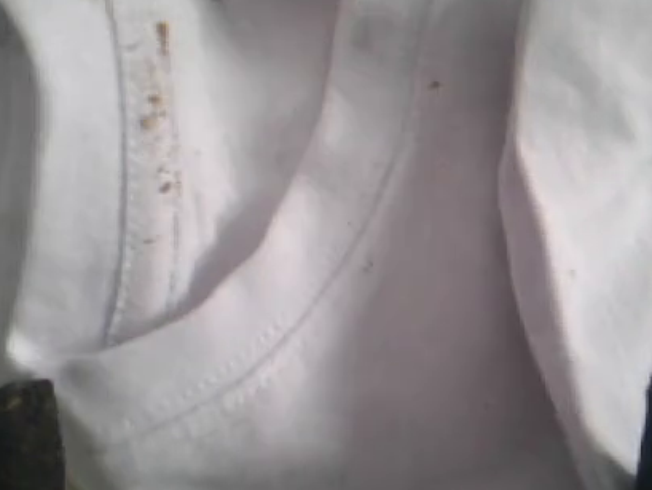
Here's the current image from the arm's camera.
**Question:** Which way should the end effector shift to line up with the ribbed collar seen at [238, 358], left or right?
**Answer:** left

